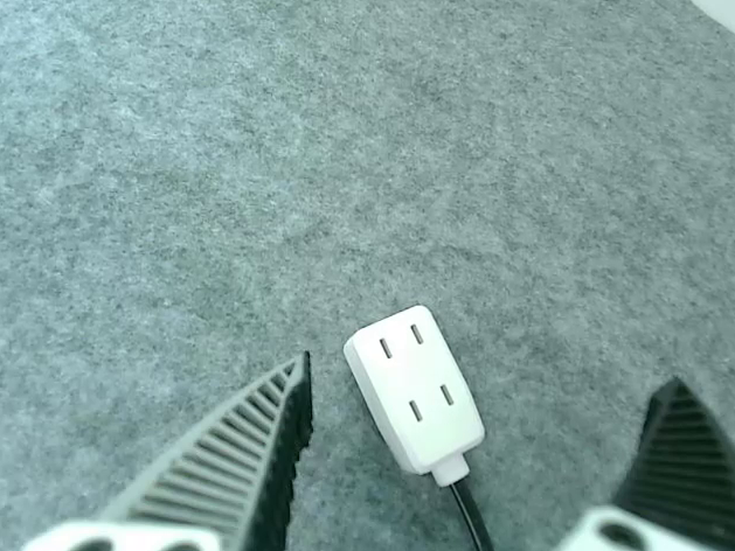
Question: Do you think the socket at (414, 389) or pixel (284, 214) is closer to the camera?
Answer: The socket at (414, 389).

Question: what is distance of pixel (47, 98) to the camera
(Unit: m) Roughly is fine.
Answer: 0.15 m.

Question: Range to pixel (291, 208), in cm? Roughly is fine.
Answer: 16 cm.

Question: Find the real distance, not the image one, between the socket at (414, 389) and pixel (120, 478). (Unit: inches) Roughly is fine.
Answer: 3 in.

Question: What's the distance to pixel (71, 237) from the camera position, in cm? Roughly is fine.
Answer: 15 cm.

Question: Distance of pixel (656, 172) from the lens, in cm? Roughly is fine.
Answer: 20 cm.

